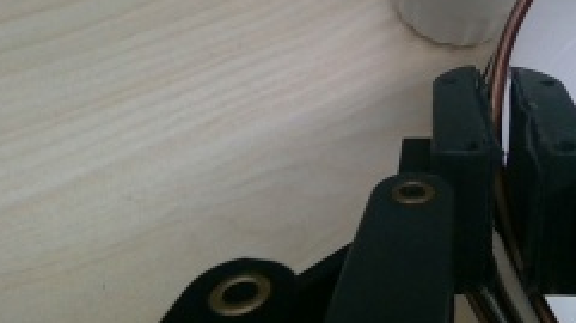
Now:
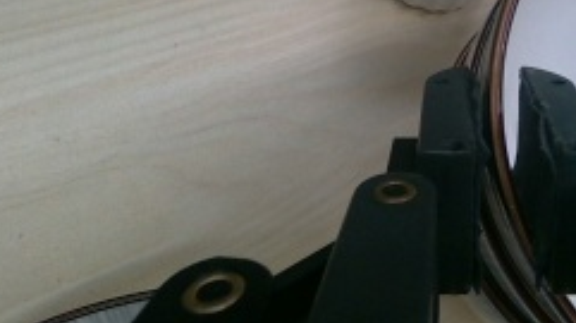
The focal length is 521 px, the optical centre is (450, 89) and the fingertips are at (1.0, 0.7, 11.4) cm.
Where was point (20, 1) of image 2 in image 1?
[95, 77]
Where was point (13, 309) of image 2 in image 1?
out of view
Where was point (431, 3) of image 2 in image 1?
[458, 39]
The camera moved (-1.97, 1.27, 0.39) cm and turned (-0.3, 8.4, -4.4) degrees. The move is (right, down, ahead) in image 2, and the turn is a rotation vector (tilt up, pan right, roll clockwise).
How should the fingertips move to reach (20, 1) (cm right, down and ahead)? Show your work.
Same point in image 1: (95, 77)
Lens distortion: small
Corrected for the turn = (95, 77) rotated by (0.3, -8.4, 4.4) degrees = (-28, 39)
Disparity in x = -28 - 20 = -48 px
Pixels from centre = -28 - 450 = -478 px
Depth = (focal length * move right - pixels from centre * move ahead) / disparity = (521 * (-1.97) - (-478) * 0.39) / (-48) = (-1026.37 - (-186.42)) / (-48) = -839.95 / (-48) = 17.5 cm
Right of the camera ~ -14.6 cm
Down from the camera ~ -3.0 cm
Offset = (right, down, depth) - fingertips = (-14.6, -3.0, 17.5) - (1.0, 0.7, 11.4) = (-15.6, -3.7, 6.1) cm
Is that point where the fingertips would close? no
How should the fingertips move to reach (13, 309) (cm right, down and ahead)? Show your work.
Same point in image 1: out of view, so can't triangulate
Depth ~ 14.4 cm
Right of the camera ~ -12.2 cm
Down from the camera ~ 6.2 cm
Offset = (right, down, depth) - fingertips = (-12.2, 6.2, 14.4) - (1.0, 0.7, 11.4) = (-13.2, 5.5, 3.0) cm
Is that point where the fingertips would close? no
